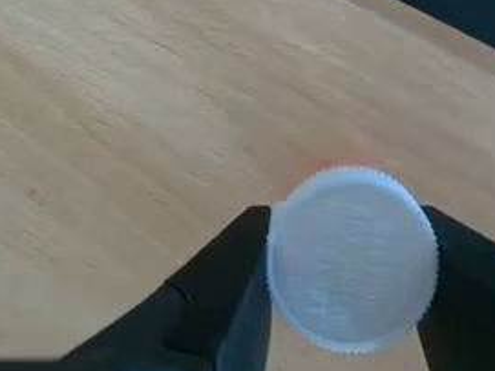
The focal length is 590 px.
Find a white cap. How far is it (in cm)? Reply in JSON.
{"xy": [349, 238], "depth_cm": 8.9}
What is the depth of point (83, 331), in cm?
15.3
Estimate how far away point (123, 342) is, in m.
0.059
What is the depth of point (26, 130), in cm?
15.2
